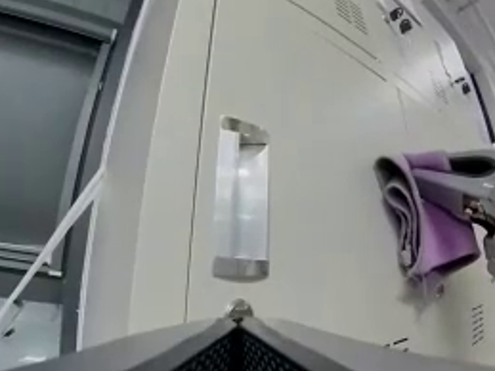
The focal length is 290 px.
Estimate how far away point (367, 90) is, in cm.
33.0
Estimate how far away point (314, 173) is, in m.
0.235
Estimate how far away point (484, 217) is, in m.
0.223
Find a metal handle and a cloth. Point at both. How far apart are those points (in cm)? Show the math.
Metal handle: at (241, 196), depth ≈ 19.1 cm
Cloth: at (436, 217), depth ≈ 27.2 cm
Difference across the image ≈ 21.3 cm
Depth difference = 27.2 − 19.1 = 8.1 cm
Total distance = √(difference across the image² + depth difference²) = √(21.3² + 8.1²) = 22.8 cm
